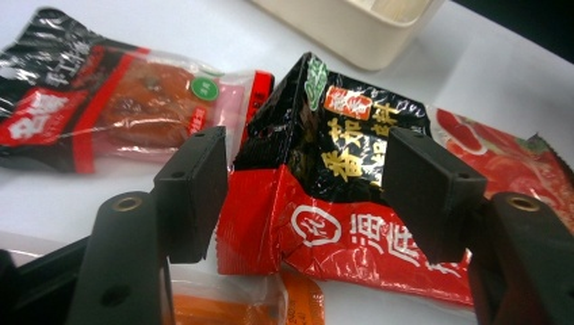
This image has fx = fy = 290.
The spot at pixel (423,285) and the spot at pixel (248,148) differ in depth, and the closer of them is the spot at pixel (423,285).
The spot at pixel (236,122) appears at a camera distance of 18.3 centimeters.
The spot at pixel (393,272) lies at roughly 13.2 centimeters from the camera.
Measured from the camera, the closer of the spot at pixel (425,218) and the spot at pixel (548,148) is the spot at pixel (425,218).
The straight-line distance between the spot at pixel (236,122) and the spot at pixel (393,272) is 12.1 centimeters.
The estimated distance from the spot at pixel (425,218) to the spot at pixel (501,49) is 38.3 centimeters.
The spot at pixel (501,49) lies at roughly 35.6 centimeters from the camera.
